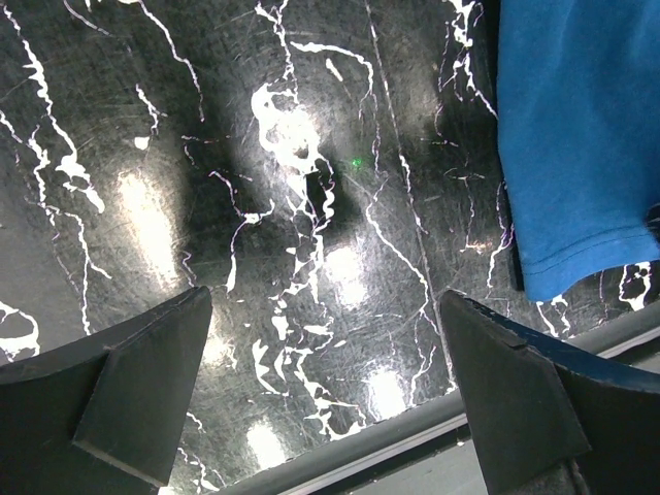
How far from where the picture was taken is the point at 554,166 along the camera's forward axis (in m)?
0.216

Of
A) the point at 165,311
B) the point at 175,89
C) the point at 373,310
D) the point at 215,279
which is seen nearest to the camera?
the point at 165,311

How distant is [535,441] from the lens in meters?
0.084

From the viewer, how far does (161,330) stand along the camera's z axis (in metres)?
0.108

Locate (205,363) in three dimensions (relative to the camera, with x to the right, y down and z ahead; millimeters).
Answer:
(-66, 59, 211)

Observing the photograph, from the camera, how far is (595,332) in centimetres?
27.4

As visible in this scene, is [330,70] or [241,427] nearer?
[330,70]

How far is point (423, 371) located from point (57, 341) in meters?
0.197

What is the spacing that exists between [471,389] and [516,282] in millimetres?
137

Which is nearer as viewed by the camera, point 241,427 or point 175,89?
point 175,89

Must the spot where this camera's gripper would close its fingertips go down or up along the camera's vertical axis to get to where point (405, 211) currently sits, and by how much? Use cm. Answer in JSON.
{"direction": "up", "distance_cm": 4.0}

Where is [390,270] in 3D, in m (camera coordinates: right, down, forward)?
(0.032, 0.011, 0.219)

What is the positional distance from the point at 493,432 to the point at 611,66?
0.189 m

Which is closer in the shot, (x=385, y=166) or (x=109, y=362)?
(x=109, y=362)

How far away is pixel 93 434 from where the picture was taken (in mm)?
78

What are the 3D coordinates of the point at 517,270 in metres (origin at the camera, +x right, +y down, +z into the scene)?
(0.110, 0.011, 0.237)

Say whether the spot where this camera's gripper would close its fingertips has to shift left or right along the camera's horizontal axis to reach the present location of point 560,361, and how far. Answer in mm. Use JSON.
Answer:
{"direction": "right", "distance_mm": 50}

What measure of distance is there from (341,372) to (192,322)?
0.122 m

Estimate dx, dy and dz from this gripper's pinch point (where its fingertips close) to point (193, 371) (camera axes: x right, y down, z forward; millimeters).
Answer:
(-44, 21, -17)

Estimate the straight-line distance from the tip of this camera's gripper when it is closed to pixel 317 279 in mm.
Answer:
62

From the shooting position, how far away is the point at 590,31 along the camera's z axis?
0.191 metres

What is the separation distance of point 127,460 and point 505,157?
20.5cm

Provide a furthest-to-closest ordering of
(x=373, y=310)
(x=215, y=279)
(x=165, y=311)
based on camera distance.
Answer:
1. (x=373, y=310)
2. (x=215, y=279)
3. (x=165, y=311)

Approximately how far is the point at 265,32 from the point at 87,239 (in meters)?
0.121

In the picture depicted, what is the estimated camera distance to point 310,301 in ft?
0.701

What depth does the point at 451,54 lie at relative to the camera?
7.52 inches

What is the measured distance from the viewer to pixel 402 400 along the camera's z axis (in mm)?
247
